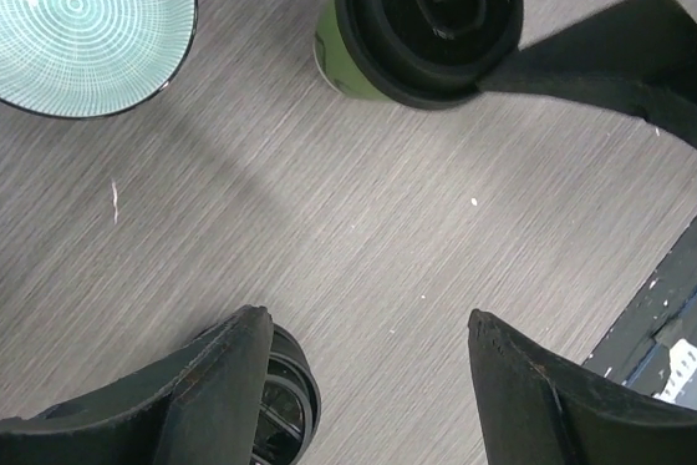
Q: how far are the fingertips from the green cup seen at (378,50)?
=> Approximately 11.9 centimeters
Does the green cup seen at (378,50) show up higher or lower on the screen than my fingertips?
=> Higher
